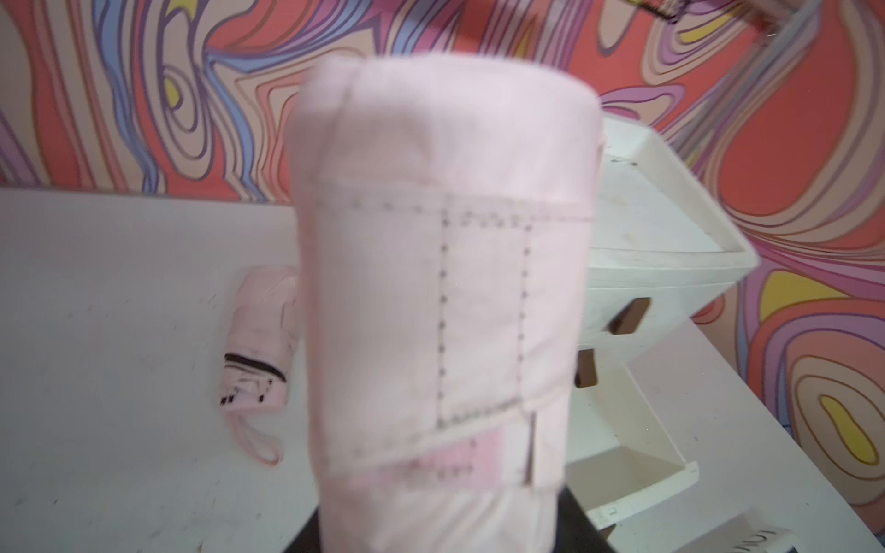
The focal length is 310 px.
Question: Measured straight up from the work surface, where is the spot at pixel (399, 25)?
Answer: around 26.0 centimeters

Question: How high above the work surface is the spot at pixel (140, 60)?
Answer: around 15.7 centimeters

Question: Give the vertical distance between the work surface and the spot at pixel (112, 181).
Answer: around 0.0 centimeters

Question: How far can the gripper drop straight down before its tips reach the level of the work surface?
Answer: around 25.5 centimeters

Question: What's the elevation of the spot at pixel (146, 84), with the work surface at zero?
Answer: around 13.2 centimeters

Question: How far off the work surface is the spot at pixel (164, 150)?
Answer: around 5.1 centimeters

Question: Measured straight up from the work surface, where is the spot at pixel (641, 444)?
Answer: around 2.8 centimeters

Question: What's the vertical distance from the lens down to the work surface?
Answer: around 35.4 centimeters

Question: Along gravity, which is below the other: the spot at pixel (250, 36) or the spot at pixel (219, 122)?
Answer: the spot at pixel (219, 122)

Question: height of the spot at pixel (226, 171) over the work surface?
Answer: around 3.0 centimeters

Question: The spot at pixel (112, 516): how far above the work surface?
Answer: around 0.0 centimeters

